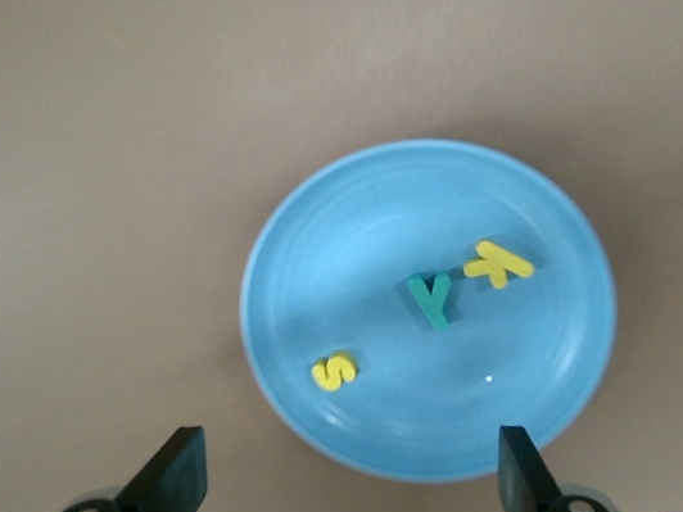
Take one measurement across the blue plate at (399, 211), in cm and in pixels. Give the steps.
True size ~ 19.7 cm
Edges: (263, 392), (591, 227)
Size in pixels = sqrt((591 - 263)**2 + (392 - 227)**2) = 367 px
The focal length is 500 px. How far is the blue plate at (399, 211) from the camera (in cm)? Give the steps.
Distance from the camera = focal length * true size / size in pixels = 500 * 19.7 / 367 = 26.8 cm
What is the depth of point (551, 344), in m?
0.28
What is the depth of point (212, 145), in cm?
27.0
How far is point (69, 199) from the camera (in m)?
0.28
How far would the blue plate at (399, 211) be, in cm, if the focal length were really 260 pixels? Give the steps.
Distance from the camera = focal length * true size / size in pixels = 260 * 19.7 / 367 = 14.0 cm
